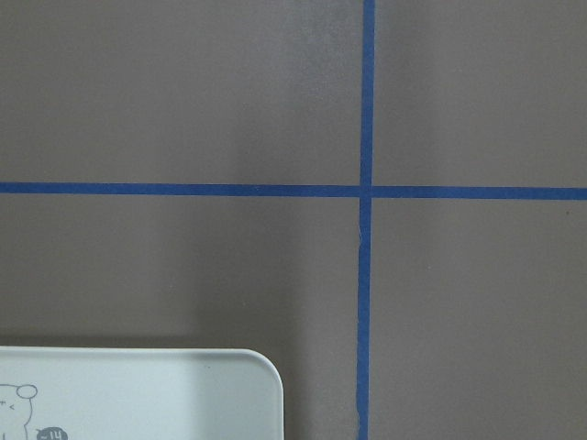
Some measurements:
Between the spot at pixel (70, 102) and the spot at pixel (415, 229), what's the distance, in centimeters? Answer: 33 cm
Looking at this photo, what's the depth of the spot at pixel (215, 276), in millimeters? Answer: 368 mm
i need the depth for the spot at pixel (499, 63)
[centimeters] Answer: 36 cm
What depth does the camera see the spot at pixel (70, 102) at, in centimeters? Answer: 38 cm
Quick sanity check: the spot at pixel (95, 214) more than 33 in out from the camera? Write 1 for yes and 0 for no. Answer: 0
